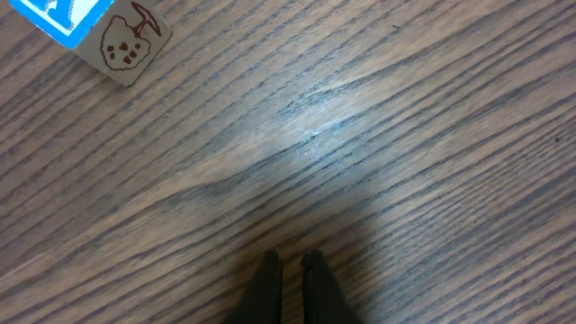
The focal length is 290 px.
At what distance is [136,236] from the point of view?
11.0 cm

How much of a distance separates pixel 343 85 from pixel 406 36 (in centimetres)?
3.2

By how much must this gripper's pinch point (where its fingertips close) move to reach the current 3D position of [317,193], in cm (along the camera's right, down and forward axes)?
(1.1, -2.2, 1.3)

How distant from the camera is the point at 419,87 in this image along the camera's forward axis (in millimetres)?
111

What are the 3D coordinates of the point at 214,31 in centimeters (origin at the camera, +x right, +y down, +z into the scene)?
(-3.1, -5.4, 11.9)

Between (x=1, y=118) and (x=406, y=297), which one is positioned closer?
(x=406, y=297)

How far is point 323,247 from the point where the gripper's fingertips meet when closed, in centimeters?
1.7

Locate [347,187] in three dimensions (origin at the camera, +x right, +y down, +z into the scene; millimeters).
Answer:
(21, 9, 108)

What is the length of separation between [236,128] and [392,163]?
0.199ft

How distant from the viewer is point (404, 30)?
0.11 m

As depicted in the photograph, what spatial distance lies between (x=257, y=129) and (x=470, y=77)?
3.28 inches

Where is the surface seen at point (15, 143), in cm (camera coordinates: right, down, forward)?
(-11.3, -0.8, 12.0)

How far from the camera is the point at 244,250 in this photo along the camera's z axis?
10.7 cm

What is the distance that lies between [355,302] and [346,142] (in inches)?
2.26

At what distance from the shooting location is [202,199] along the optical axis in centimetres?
11.1

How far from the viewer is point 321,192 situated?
10.8 centimetres

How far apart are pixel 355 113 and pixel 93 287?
0.12 m

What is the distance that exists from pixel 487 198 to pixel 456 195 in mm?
11

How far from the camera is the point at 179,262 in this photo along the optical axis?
0.11 metres

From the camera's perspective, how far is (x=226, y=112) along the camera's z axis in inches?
4.51

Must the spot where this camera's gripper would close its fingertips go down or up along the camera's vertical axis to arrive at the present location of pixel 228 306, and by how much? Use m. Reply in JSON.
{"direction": "down", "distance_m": 0.018}

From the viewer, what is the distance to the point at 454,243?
103 mm

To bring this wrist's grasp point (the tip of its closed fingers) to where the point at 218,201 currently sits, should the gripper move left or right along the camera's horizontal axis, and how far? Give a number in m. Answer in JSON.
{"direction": "left", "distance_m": 0.026}
